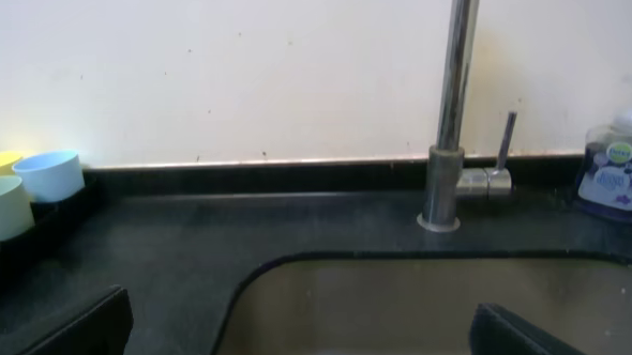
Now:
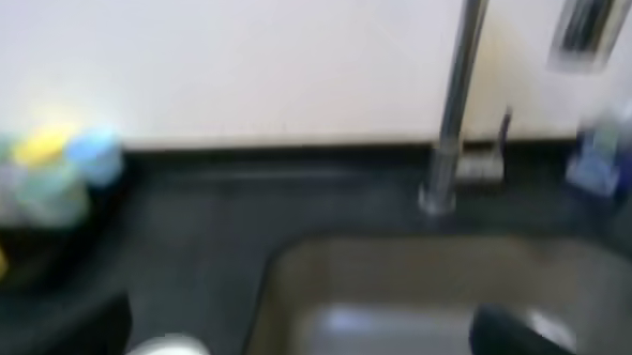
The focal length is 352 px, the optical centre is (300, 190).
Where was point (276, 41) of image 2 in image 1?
[257, 47]
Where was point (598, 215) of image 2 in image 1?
[625, 235]
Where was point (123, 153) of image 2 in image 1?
[84, 172]
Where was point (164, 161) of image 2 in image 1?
[130, 182]
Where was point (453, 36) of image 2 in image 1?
[445, 44]
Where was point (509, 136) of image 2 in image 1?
[510, 154]
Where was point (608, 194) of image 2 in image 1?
[631, 213]
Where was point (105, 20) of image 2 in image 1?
[74, 23]
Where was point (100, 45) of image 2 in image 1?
[67, 50]
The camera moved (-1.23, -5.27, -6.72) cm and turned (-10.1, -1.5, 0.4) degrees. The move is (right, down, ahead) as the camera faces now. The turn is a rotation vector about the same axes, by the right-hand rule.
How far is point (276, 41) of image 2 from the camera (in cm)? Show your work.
Match in image 1: (257, 47)
Lens distortion: small
Corrected for the turn = (257, 47) rotated by (10.1, 1.5, -0.4) degrees = (261, -31)
Shift in y = -31 - 41 = -72 px
Pixels from centre = -31 - 190 = -221 px
Depth = (focal length · move down - pixels from centre · move ahead) / shift = (352 · (-5.27) - (-221) · (-6.72)) / (-72) = (-1855.04 - 1485.12) / (-72) = -3340.16 / (-72) = 46.4 cm
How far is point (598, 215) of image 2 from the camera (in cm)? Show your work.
Match in image 1: (625, 235)
Lens distortion: small
Corrected for the turn = (625, 235) rotated by (10.1, 1.5, -0.4) degrees = (640, 171)
Shift in y = 171 - 215 = -44 px
Pixels from centre = 171 - 190 = -19 px
Depth = (focal length · move down - pixels from centre · move ahead) / shift = (352 · (-5.27) - (-19) · (-6.72)) / (-44) = (-1855.04 - 127.68) / (-44) = -1982.72 / (-44) = 45.1 cm
